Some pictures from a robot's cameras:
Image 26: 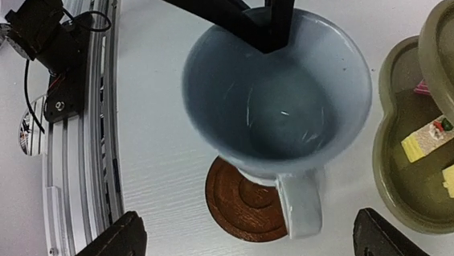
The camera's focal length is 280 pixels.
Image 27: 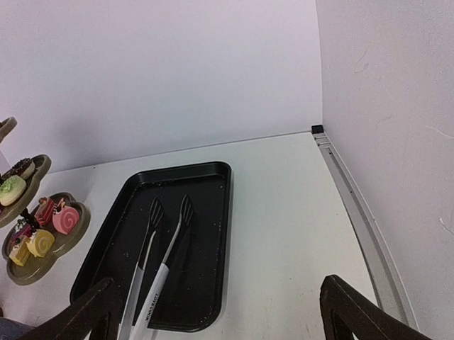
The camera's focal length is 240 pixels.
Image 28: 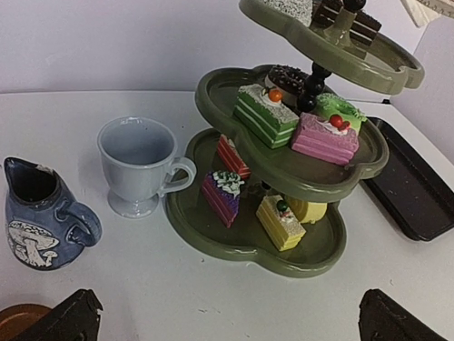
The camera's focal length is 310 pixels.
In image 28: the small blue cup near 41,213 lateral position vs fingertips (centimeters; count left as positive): 17.0
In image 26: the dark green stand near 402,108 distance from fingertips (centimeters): 26.4
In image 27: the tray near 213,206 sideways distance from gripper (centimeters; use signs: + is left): 1.2
